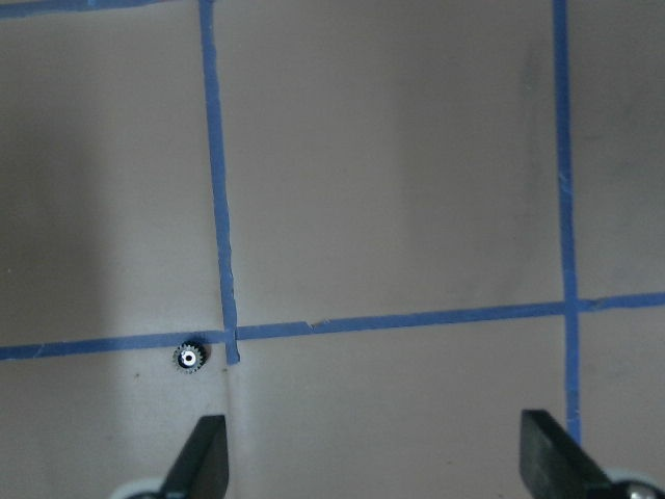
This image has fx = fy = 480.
How far ahead of the fingertips is the small dark toothed gear at [190, 353], measured along the gripper's pointing direction?
Answer: 19 centimeters
Estimate the left/right move needed to align the gripper with the small dark toothed gear at [190, 353].
Answer: Left: 12 centimeters
